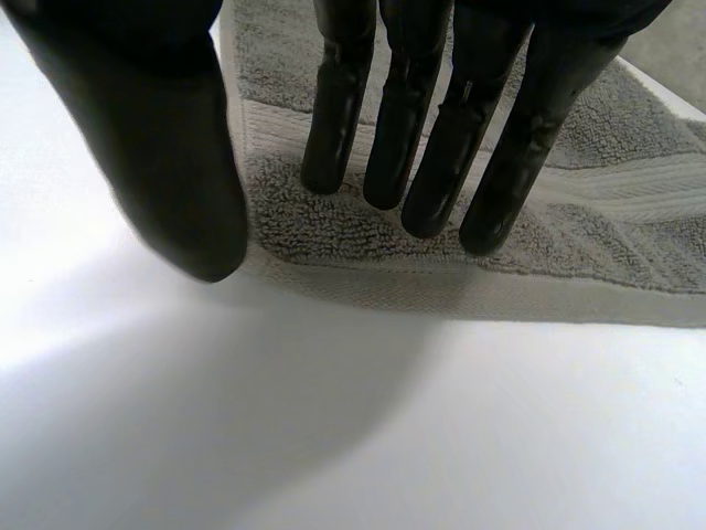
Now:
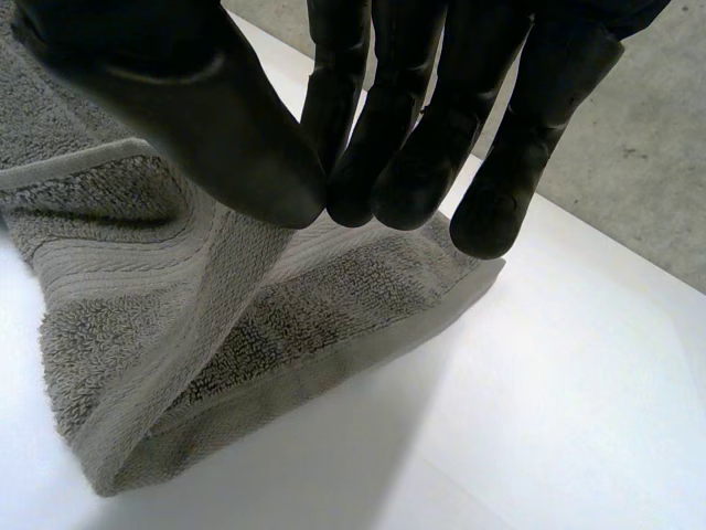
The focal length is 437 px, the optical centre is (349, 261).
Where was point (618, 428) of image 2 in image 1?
out of view
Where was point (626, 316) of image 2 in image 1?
out of view
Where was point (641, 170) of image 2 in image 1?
out of view
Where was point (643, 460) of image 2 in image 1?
out of view
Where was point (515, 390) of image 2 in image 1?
out of view
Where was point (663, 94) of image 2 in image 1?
out of view
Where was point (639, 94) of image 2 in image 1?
out of view
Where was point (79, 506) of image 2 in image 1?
[589, 398]
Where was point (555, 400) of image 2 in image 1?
out of view
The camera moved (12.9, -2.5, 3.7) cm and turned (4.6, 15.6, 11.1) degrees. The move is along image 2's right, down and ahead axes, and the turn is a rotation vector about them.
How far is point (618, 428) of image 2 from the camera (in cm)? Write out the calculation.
Match in image 1: out of view, so can't triangulate
Depth by eye ≈ 25.6 cm
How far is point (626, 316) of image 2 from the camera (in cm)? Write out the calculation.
Match in image 1: out of view, so can't triangulate
Depth by eye ≈ 39.1 cm
